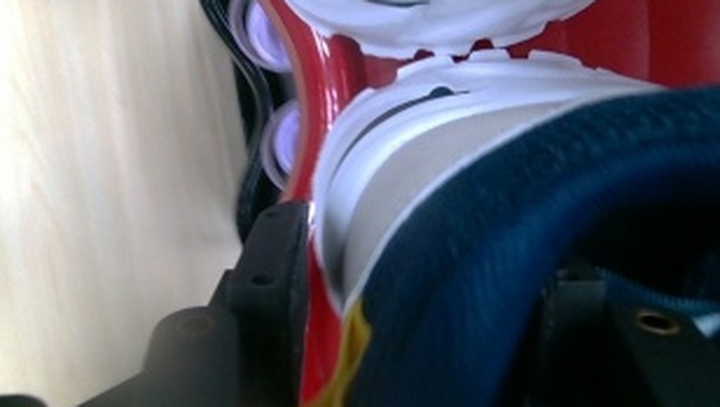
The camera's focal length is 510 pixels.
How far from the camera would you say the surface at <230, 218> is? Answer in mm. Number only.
452
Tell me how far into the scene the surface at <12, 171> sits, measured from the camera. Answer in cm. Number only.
40.4
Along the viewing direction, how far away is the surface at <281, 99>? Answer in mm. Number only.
331
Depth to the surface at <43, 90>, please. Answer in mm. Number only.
400
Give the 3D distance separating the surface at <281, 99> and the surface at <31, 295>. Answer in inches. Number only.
11.3
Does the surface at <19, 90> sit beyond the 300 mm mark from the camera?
Yes.
